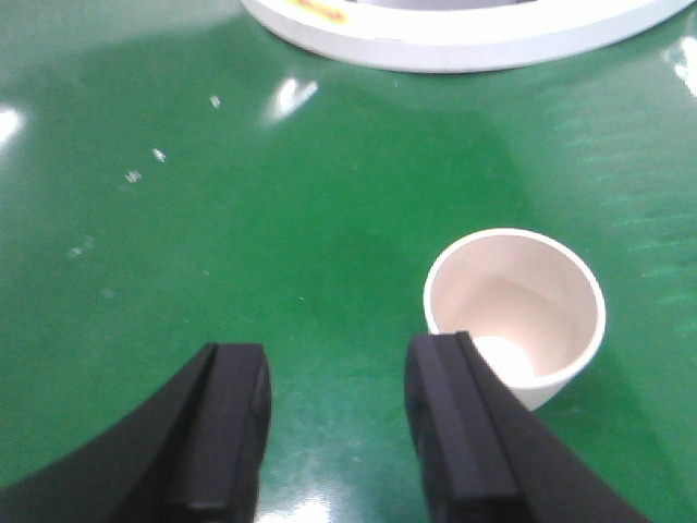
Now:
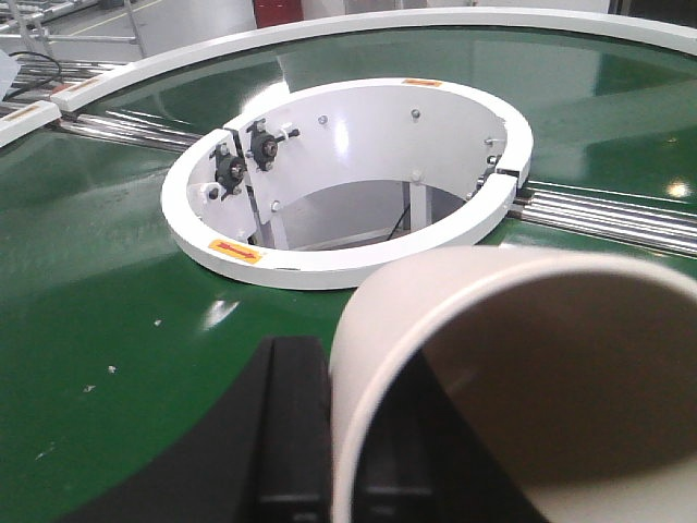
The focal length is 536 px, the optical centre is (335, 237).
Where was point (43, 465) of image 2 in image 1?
[79, 264]
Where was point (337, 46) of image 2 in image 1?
out of view
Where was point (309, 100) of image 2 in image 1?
out of view
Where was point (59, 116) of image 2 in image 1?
out of view
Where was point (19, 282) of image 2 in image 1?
[50, 39]
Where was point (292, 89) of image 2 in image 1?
out of view
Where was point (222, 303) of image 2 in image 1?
[297, 82]
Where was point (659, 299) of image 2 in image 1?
on the gripper
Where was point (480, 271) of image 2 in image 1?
moved
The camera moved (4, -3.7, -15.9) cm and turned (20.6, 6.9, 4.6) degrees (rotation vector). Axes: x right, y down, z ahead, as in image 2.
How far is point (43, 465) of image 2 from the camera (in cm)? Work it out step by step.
In image 1: (79, 264)
Lens distortion: small
Without the rotation = (79, 264) rotated by (-20.6, -6.9, -4.6) degrees = (-26, 508)
Parallax in x = -26 - 43 = -69 px
Pixels from centre = -26 - 335 = -361 px
Depth = (focal length * move right - pixels from centre * move ahead) / parallax = (536 * 4 - (-361) * (-15.9)) / (-69) = (2144 - 5739.9) / (-69) = -3595.9 / (-69) = 52.1 cm
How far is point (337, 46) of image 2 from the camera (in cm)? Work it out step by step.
In image 1: out of view, so can't triangulate
Depth by eye ≈ 152.3 cm
